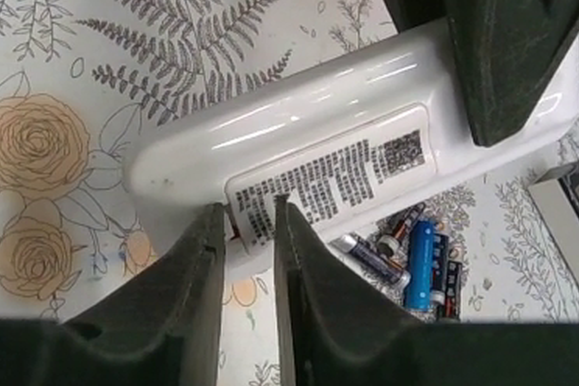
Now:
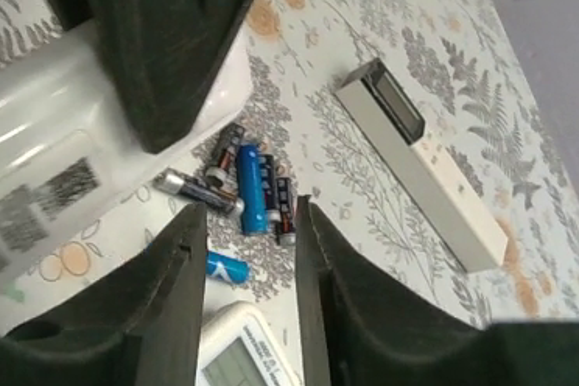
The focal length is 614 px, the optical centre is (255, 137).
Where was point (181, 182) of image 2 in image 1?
[353, 243]
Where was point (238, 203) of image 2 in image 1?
[405, 275]
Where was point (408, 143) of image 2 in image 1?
out of view
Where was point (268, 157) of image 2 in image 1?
[443, 238]
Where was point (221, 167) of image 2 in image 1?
[395, 237]
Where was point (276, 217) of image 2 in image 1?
[439, 298]
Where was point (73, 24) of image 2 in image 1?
moved
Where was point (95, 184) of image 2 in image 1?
moved
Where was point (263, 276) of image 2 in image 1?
hidden
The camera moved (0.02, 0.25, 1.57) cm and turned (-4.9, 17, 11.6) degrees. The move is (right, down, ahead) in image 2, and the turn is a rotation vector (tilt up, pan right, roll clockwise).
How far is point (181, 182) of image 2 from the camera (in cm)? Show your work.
In image 1: (353, 243)
Lens distortion: small
Without the rotation = (353, 243) rotated by (4.9, -17, -11.6) degrees = (184, 186)
Disparity in y = 186 - 182 = 4 px, too small to triangulate
Depth by eye ~ 25.8 cm
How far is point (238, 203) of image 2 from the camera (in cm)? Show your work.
In image 1: (405, 275)
Lens distortion: small
Without the rotation = (405, 275) rotated by (4.9, -17, -11.6) degrees = (238, 204)
Disparity in y = 204 - 203 = 1 px, too small to triangulate
Depth by eye ~ 27.4 cm
